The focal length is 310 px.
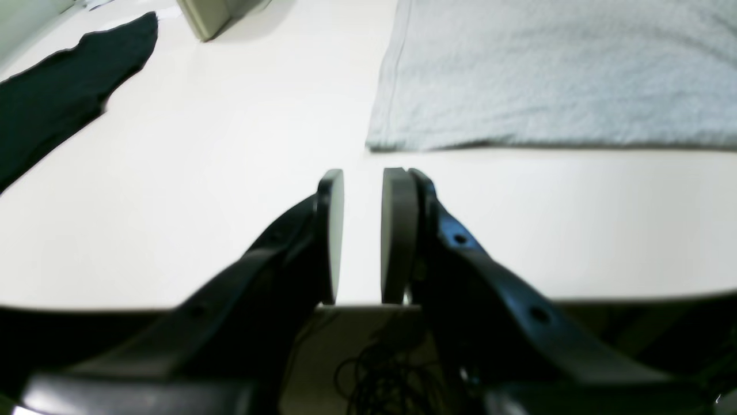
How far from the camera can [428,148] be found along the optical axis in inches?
9.38

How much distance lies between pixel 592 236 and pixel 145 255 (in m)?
0.303

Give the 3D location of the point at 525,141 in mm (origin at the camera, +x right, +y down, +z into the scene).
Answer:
(107, -50, 223)

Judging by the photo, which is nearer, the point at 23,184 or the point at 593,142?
the point at 593,142

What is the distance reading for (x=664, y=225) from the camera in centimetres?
16.9

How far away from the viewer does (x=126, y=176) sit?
0.994 feet

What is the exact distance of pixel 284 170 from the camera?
25.8 centimetres

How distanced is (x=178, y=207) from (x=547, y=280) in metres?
0.274

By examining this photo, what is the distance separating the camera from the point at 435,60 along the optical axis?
30.4 cm

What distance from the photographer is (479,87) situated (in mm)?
269

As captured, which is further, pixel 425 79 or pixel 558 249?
pixel 425 79

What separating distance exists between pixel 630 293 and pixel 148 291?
290 mm

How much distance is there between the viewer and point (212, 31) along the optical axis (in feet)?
1.594

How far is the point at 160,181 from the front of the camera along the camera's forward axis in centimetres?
28.5

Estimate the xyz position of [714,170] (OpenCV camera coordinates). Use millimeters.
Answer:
(200, -24, 180)

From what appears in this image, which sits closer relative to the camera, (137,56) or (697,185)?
(697,185)

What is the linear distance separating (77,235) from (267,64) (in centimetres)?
25.9

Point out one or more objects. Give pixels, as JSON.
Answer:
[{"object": "black cloth", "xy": [57, 92]}, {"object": "box", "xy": [213, 14]}]
